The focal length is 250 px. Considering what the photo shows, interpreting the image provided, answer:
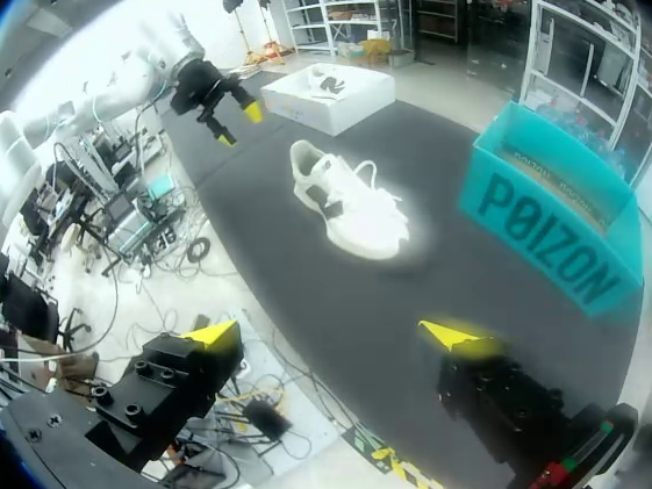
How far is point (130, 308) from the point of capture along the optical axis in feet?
4.52

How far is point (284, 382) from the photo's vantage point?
3.030ft

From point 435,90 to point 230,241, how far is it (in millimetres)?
2834

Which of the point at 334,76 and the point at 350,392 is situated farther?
the point at 334,76

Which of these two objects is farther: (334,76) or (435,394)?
(334,76)

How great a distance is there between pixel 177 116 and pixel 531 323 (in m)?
1.75

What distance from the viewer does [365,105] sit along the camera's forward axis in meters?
0.64

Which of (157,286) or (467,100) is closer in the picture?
(157,286)

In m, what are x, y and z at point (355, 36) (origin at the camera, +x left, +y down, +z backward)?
(-0.447, -3.340, -2.881)

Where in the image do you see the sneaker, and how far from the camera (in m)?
(350,199), 0.386 m

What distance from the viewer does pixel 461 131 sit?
565 millimetres

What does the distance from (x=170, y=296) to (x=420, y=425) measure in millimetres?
1618

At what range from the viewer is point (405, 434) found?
0.857 feet

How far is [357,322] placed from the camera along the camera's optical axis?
37.0 centimetres

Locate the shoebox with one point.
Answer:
(554,228)

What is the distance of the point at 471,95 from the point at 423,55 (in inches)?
67.87

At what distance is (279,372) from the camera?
37.59 inches

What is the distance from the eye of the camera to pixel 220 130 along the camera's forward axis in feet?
1.41

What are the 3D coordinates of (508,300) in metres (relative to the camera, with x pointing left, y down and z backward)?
(-0.309, 0.098, -0.325)
